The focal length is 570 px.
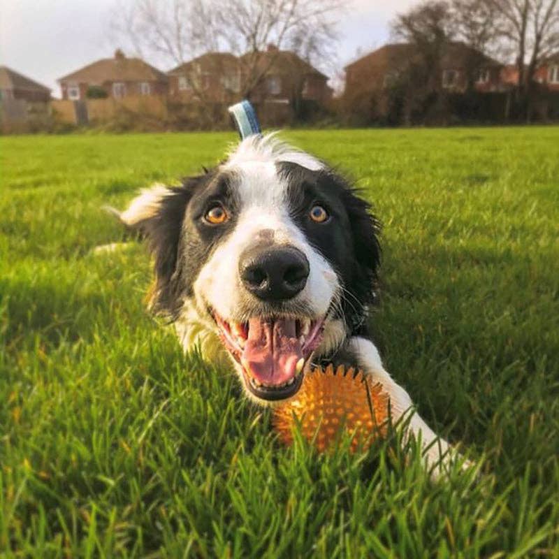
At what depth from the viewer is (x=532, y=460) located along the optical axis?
6.10 feet

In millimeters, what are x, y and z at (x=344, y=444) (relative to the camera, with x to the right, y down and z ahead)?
(201, 515, 1762)

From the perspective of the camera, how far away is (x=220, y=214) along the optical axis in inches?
106

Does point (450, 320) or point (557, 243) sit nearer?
point (450, 320)

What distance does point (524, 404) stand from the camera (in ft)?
7.06

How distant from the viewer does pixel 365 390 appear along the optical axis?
2.01 metres

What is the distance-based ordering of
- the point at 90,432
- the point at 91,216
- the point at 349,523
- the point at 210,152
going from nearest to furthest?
the point at 349,523, the point at 90,432, the point at 91,216, the point at 210,152

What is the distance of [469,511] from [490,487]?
122 mm

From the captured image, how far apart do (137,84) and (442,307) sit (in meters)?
42.0

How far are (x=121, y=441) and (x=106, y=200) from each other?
5692mm

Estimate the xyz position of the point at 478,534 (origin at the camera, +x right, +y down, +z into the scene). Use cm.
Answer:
(52, 66, 147)

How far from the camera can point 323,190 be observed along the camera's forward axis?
2861mm

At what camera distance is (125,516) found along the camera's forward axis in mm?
1622

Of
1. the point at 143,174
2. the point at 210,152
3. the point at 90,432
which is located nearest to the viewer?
the point at 90,432

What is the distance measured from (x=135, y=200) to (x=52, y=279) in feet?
6.31

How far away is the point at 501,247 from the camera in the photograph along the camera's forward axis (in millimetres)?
4379

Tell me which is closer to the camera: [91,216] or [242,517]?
[242,517]

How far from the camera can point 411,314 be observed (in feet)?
10.3

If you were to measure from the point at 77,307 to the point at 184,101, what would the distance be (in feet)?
118

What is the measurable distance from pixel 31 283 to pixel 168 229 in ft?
3.35

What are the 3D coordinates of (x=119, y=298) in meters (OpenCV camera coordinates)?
(-0.99, 0.12, 3.50)

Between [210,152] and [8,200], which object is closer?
[8,200]

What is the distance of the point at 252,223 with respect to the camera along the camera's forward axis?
2.42 metres
